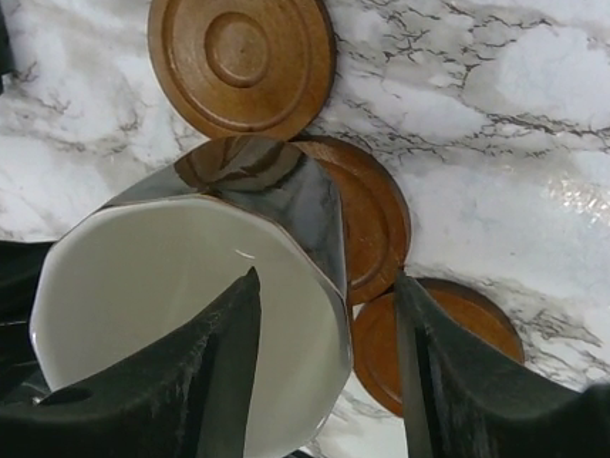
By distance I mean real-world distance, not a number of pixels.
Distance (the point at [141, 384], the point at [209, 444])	0.018 meters.
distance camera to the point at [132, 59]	0.343 meters.
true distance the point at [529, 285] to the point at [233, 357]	0.245 meters.
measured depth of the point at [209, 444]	0.090 meters.
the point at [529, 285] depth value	0.309 meters.
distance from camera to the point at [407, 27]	0.272 meters.
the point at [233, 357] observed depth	0.109 meters.
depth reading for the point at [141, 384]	0.080 meters.
